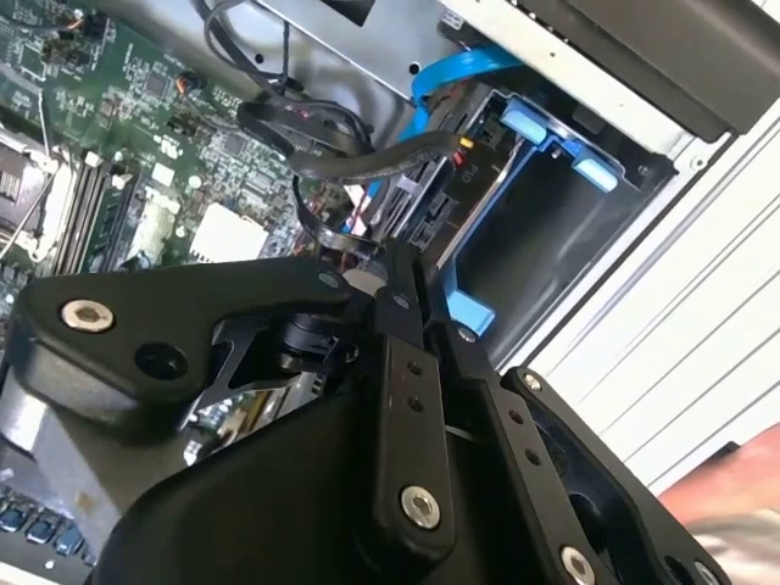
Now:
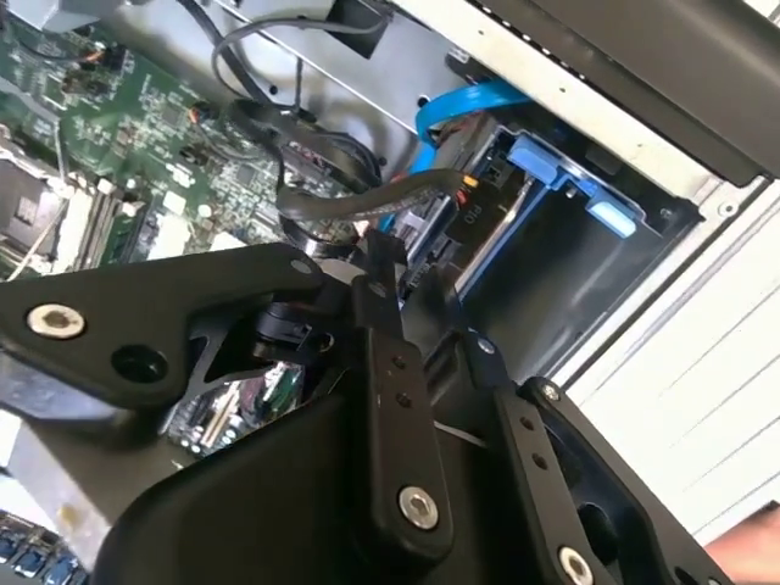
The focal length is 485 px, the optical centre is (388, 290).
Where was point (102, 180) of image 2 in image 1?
[90, 154]
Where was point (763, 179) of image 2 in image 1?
[729, 135]
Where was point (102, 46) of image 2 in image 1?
[82, 14]
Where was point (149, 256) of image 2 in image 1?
[138, 231]
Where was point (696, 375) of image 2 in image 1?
[667, 327]
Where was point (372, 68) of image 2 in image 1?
[364, 36]
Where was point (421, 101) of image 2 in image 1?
[412, 68]
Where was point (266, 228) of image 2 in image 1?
[256, 198]
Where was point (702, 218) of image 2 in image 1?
[676, 172]
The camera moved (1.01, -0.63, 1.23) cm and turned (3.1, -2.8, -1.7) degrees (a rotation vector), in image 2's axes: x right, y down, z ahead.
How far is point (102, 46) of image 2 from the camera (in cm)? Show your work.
Same point in image 1: (82, 14)
Lens distortion: small
Without the rotation = (82, 14) rotated by (-3.1, 2.8, 1.7) degrees = (130, 47)
Shift in x = 130 - 102 = 28 px
Pixels from centre = 130 - 388 = -258 px
Depth = (focal length · move right - pixels from centre · move ahead) / shift = (485 · 1.01 - (-258) · 1.23) / 28 = (489.85 - (-317.34)) / 28 = 807.19 / 28 = 28.8 cm
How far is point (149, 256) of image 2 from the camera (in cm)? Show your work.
Same point in image 1: (138, 231)
Lens distortion: small
Without the rotation = (138, 231) rotated by (-3.1, 2.8, 1.7) degrees = (170, 252)
Shift in x = 170 - 149 = 21 px
Pixels from centre = 170 - 388 = -218 px
Depth = (focal length · move right - pixels from centre · move ahead) / shift = (485 · 1.01 - (-218) · 1.23) / 21 = (489.85 - (-268.14)) / 21 = 757.99 / 21 = 36.1 cm
